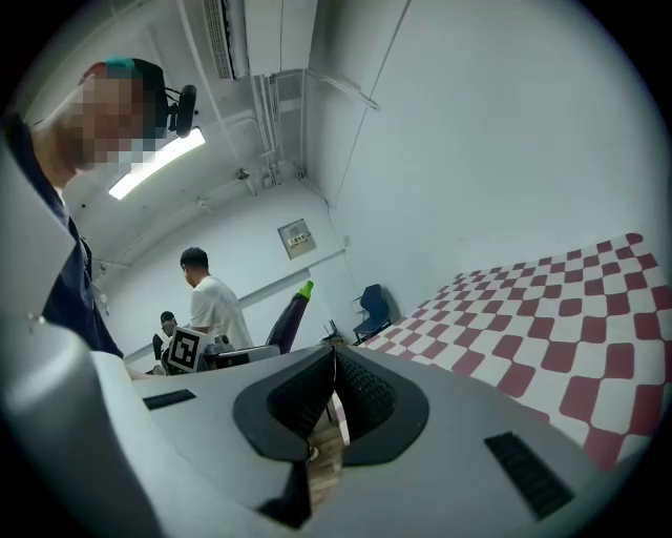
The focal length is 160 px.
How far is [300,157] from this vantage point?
7.566 ft

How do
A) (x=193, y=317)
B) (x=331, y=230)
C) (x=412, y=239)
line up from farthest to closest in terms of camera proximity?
(x=331, y=230), (x=412, y=239), (x=193, y=317)

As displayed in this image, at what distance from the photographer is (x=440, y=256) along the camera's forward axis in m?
1.04

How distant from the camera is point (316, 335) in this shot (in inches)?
97.19

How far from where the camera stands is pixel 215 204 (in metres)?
2.37

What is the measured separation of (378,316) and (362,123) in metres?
2.11

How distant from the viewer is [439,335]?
48.8 cm

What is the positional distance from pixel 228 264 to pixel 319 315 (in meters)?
1.77

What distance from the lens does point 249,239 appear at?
248.2 centimetres

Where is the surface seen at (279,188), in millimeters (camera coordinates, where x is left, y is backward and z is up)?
(1045, -2669, 1456)

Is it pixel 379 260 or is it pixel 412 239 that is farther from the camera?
pixel 379 260

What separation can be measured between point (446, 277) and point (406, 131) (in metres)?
1.05

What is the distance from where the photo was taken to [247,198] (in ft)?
8.41

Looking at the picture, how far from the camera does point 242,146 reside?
174.9cm

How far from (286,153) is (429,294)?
2784 millimetres

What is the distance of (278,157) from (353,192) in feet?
4.82

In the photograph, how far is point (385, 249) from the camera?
66.18 inches

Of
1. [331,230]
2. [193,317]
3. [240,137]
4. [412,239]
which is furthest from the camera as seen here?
[331,230]

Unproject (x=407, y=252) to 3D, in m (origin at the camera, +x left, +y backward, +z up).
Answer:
(-0.653, -1.374, 0.134)

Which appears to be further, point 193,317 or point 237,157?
point 237,157

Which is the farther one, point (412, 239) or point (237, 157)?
point (237, 157)

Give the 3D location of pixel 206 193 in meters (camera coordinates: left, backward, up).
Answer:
(2.169, -2.070, 1.227)

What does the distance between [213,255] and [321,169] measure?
7.551 feet
